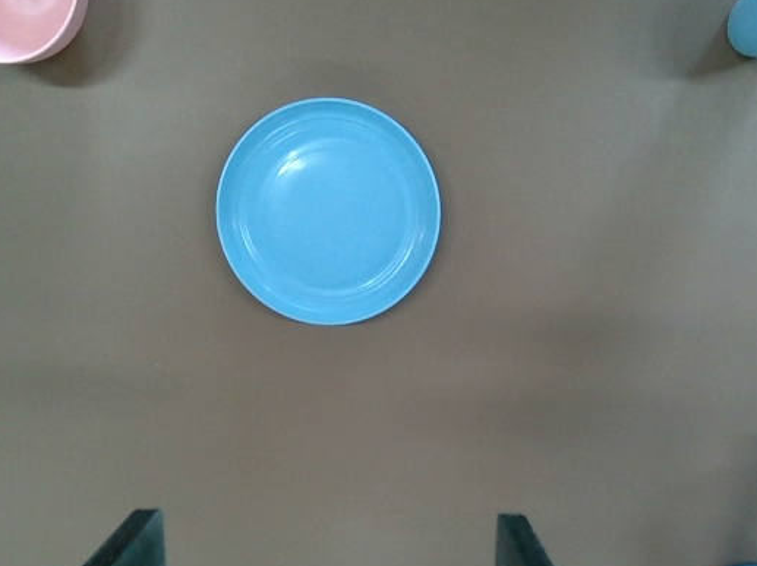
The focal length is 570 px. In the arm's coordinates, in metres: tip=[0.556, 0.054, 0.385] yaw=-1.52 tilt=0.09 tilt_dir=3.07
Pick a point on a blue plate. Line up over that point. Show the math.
Blue plate: at (328, 201)
Where the gripper would land: (361, 304)
Gap right in the image ≈ -0.028 m
Gap up in the image ≈ 0.096 m
Image right, in the arm's axes = (cos(yaw), sin(yaw)) = (cos(-1.52), sin(-1.52)) = (0.051, -0.999)
Image up, in the arm's axes = (-sin(yaw), cos(yaw)) = (0.999, 0.051)
Move = gap right * image right + gap up * image up = -0.028 * (0.051, -0.999) + 0.096 * (0.999, 0.051) = (0.094, 0.033) m
New position = tip + move = (0.556, 0.054) + (0.094, 0.033) = (0.650, 0.087) m
Length of the move = sqrt(0.094^2 + 0.033^2) = 0.100 m
Lined up before the move (within 0.02 m)? 0.100 >= 0.02, so no
